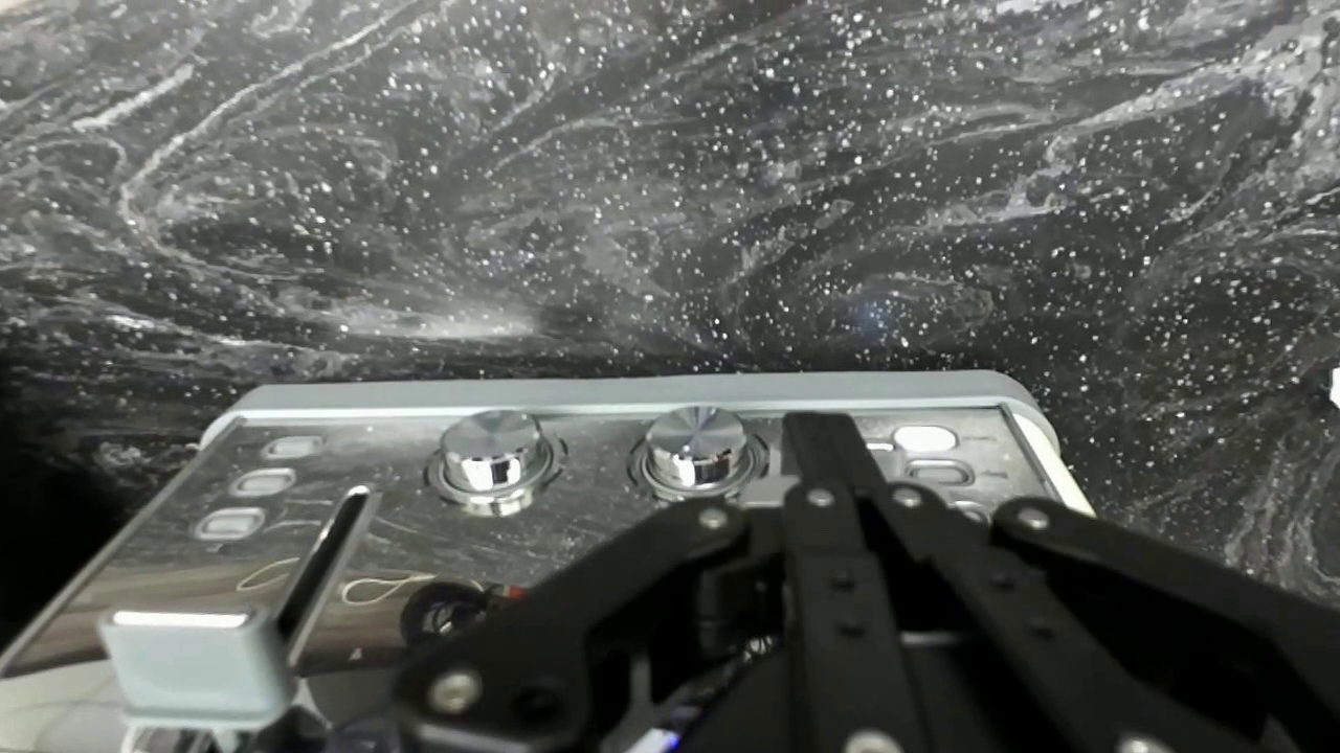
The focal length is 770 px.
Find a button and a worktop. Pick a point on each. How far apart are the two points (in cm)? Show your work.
Button: at (925, 438), depth ≈ 21.4 cm
Worktop: at (628, 209), depth ≈ 23.4 cm
Offset in the image plane ≈ 10.8 cm
Depth offset = 23.4 - 21.4 = 2.0 cm
Straight-line distance = √(offset in the image plane² + depth offset²) = √(10.8² + 2.0²) = 11.0 cm
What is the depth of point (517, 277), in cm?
24.6
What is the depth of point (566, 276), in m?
0.245
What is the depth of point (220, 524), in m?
0.200
